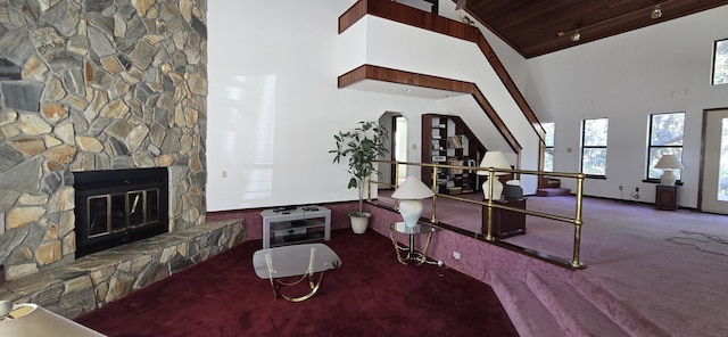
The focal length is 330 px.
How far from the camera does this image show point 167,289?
3.37 metres

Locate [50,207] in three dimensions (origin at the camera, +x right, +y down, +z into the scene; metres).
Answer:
(-2.80, 0.35, 2.96)

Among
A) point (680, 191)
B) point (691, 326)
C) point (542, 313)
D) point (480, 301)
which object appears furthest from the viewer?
point (680, 191)

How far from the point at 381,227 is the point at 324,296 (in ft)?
8.23

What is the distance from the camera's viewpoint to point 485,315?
288cm

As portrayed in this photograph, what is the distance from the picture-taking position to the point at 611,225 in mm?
4621

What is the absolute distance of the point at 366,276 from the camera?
148 inches

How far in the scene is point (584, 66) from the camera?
7.82 m

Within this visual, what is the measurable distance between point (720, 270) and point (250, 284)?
4.42 meters

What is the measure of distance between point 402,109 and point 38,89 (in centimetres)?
520

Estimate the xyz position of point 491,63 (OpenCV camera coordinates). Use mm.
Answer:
(2407, -1979, 6230)

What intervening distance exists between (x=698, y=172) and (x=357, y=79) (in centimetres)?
646

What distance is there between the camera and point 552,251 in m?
3.37

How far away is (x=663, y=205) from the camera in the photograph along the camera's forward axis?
6.16 metres

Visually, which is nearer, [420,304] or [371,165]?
[420,304]

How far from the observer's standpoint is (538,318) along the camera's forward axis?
255cm

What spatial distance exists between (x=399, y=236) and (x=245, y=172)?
2.58m

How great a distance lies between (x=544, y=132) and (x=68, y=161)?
8.17 meters

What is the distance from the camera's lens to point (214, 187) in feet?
16.1

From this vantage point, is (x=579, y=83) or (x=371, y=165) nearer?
(x=371, y=165)

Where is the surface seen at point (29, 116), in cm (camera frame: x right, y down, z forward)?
(-284, -44, 280)

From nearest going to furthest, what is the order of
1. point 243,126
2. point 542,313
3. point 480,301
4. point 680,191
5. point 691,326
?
1. point 691,326
2. point 542,313
3. point 480,301
4. point 243,126
5. point 680,191

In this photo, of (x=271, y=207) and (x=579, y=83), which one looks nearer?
(x=271, y=207)
